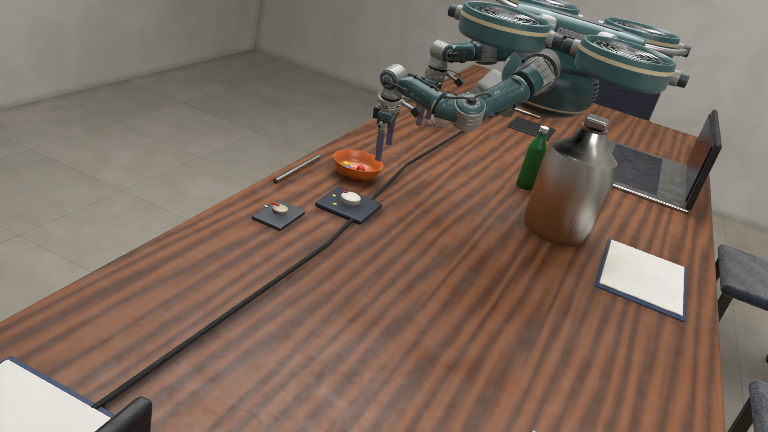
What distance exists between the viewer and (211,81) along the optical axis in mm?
4989

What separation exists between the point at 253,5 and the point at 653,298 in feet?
15.479

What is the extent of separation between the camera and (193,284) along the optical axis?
153.1 cm

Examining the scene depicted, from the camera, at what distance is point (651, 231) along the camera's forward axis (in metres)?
2.389

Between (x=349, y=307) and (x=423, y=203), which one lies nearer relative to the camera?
(x=349, y=307)

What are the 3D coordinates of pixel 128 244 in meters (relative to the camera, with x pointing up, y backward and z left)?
(-0.125, -2.920, 1.118)

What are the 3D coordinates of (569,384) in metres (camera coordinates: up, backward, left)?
(-0.382, -1.512, -0.420)

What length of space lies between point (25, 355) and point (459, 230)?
1.240 m

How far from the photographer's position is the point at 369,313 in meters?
1.582

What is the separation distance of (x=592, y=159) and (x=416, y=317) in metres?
0.797

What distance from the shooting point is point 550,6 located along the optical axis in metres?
2.070

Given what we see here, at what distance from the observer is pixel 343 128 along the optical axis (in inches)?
186.42

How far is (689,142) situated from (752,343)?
1077 millimetres

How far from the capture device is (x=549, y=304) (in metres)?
1.797

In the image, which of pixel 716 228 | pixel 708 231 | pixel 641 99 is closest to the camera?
pixel 708 231

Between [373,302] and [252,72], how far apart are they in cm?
413.8

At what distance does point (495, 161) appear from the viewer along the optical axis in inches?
104.90

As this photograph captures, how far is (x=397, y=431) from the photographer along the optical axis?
1.270m

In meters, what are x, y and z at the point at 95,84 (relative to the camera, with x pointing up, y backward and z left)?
(0.867, -4.401, 1.902)

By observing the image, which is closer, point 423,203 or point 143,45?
point 423,203

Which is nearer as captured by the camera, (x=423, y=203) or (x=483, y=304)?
(x=483, y=304)

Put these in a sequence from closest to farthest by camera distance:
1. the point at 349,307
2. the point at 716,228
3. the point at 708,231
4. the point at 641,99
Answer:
the point at 349,307, the point at 708,231, the point at 641,99, the point at 716,228

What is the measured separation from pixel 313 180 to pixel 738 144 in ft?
12.271
